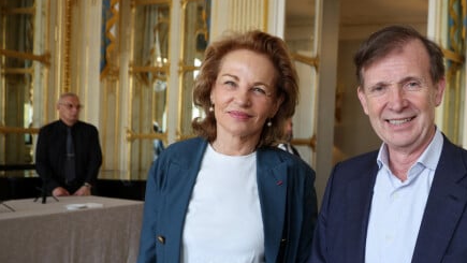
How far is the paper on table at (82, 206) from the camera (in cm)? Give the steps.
Edge pixels: (65, 207), (103, 205)
True size ≈ 30.4 cm
Size in pixels = √((103 - 65)² + (207 - 205)²) = 38 px
Focal length ≈ 620 px
Depth = focal length × true size / size in pixels = 620 × 30.4 / 38 = 496.0 cm
